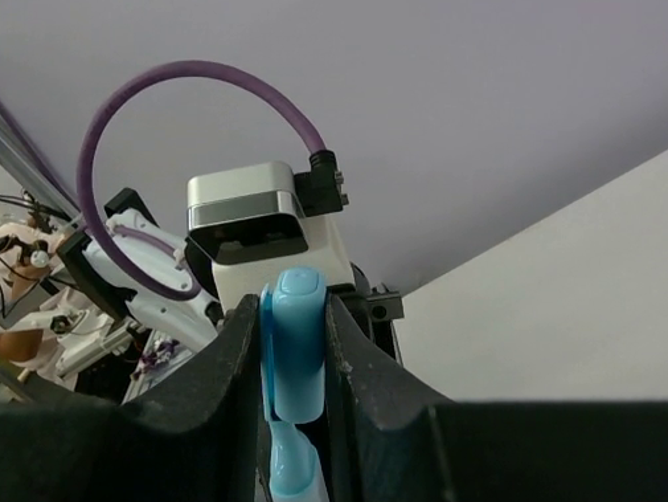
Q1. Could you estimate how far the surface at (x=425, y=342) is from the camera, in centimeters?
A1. Its depth is about 65.2 cm.

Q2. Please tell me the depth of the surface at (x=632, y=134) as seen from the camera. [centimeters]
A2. 70.5 cm.

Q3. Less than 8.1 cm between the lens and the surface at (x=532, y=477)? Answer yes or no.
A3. Yes

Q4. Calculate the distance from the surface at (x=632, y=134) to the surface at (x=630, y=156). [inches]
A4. I'd say 1.2 in.

